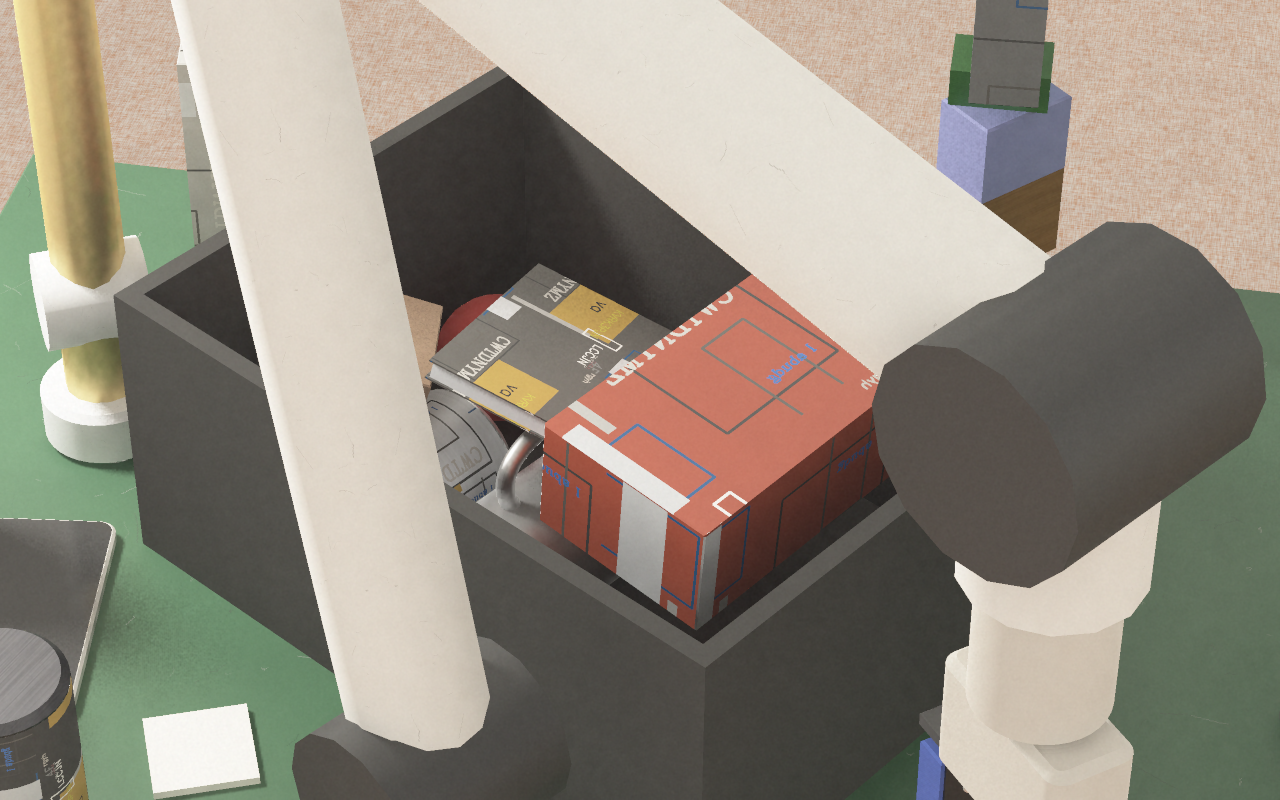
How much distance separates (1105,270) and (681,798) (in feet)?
1.96

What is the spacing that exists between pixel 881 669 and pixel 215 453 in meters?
0.36

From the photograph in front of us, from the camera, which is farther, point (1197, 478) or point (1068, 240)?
point (1068, 240)

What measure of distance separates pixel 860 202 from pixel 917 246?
25mm

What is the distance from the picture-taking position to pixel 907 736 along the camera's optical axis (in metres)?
1.70

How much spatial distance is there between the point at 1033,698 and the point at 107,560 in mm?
815

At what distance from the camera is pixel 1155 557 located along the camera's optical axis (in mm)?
1818

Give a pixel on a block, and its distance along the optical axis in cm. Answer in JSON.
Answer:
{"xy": [1002, 145], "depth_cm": 185.1}

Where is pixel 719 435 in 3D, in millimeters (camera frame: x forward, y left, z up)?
(1623, -38, -17)

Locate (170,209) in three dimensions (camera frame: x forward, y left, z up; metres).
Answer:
(2.055, 0.286, 0.116)

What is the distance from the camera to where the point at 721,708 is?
5.044 feet

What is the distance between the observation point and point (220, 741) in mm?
1702

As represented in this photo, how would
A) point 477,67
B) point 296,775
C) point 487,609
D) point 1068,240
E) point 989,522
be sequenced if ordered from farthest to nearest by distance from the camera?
point 477,67
point 1068,240
point 487,609
point 296,775
point 989,522

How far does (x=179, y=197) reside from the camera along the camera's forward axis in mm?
2065

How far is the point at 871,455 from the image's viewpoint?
1.67m

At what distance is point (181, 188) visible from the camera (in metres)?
2.07

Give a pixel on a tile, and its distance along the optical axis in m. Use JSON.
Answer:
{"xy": [200, 751], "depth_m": 1.697}

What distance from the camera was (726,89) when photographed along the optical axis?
3.566 ft

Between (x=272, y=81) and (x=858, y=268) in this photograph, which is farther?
(x=272, y=81)
